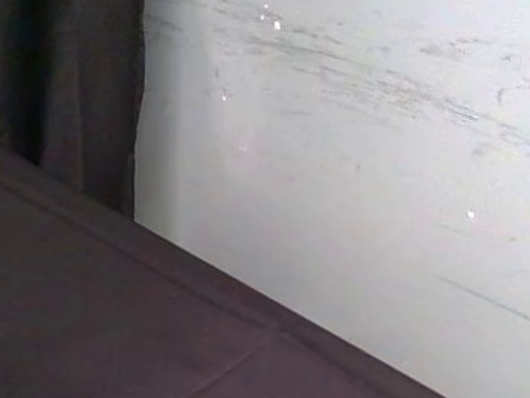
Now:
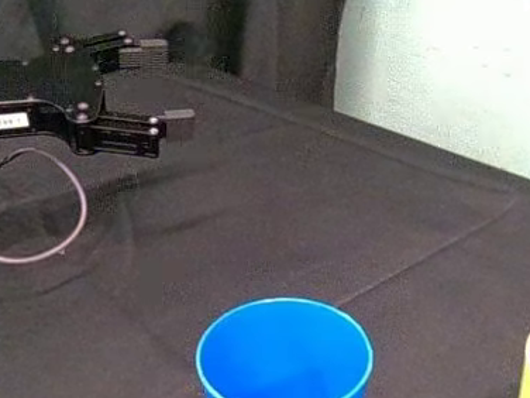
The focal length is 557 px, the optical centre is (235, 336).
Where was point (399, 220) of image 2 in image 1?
[163, 358]
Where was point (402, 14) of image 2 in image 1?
[200, 111]
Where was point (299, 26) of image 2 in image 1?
[101, 113]
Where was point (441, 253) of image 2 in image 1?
out of view
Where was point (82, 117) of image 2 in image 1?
out of view
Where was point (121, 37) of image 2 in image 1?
out of view
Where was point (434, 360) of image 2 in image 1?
out of view
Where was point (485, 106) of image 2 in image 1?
[274, 204]
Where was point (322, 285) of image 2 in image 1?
out of view
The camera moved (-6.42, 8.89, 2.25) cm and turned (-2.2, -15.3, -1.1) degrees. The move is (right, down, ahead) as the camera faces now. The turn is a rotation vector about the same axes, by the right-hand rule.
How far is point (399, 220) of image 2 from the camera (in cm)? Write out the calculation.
Same point in image 1: (163, 358)
Lens distortion: small
Corrected for the turn = (163, 358) rotated by (2.2, 15.3, 1.1) degrees = (312, 337)
Shift in y = 337 - 220 = 117 px
Pixels from centre = 337 - 336 = 1 px
Depth = (focal length · move down - pixels from centre · move ahead) / shift = (557 · 8.89 - 1 · 2.25) / 117 = (4951.73 - 2.25) / 117 = 4949.48 / 117 = 42.3 cm
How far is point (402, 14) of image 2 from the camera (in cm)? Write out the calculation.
Same point in image 1: (200, 111)
Lens distortion: small
Corrected for the turn = (200, 111) rotated by (2.2, 15.3, 1.1) degrees = (356, 82)
Shift in y = 82 - 14 = 68 px
Pixels from centre = 82 - 336 = -254 px
Depth = (focal length · move down - pixels from centre · move ahead) / shift = (557 · 8.89 - (-254) · 2.25) / 68 = (4951.73 - (-571.5)) / 68 = 5523.23 / 68 = 81.2 cm
